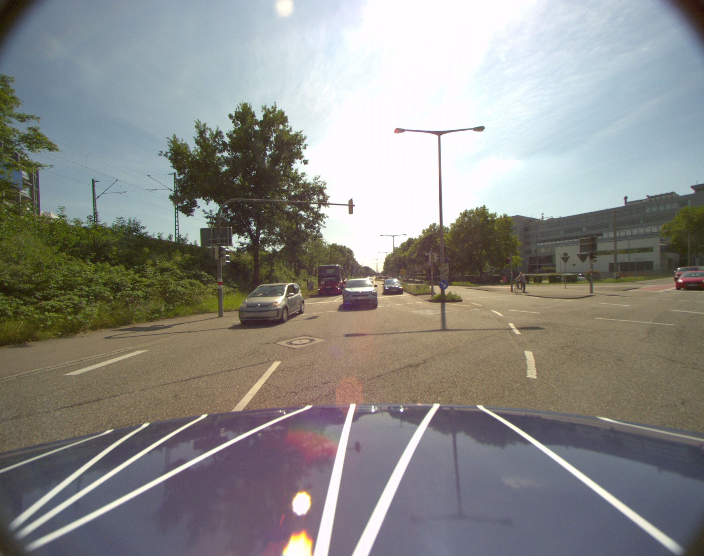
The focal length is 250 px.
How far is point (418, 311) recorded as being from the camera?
11.7m

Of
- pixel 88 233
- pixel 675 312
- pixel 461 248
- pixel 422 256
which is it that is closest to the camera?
pixel 675 312

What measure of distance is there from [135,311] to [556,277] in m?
48.8

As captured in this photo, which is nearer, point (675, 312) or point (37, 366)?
point (37, 366)

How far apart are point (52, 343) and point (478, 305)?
16.5 metres

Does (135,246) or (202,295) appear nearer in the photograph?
(202,295)

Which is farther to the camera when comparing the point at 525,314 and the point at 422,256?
the point at 422,256

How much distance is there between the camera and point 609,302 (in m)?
14.1

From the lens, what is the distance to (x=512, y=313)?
10374mm

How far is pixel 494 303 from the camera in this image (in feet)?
46.7

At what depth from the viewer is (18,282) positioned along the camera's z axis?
7531 mm

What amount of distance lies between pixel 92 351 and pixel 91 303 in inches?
151

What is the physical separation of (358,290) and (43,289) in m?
11.2

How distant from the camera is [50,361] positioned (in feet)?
18.5

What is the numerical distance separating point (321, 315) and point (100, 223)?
645 inches

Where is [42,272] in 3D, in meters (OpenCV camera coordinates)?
(-9.84, -0.26, 7.83)

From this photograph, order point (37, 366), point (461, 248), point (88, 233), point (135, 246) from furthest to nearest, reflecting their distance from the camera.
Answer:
point (461, 248) → point (135, 246) → point (88, 233) → point (37, 366)

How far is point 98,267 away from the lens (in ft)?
38.7

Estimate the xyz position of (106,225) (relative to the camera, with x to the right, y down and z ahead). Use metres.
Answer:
(-16.22, -3.65, 16.25)

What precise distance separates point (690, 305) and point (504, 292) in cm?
1229

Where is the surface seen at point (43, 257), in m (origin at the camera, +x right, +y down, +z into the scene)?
(-11.31, -0.83, 9.04)

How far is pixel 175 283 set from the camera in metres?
14.0

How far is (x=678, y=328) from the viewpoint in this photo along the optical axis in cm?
702
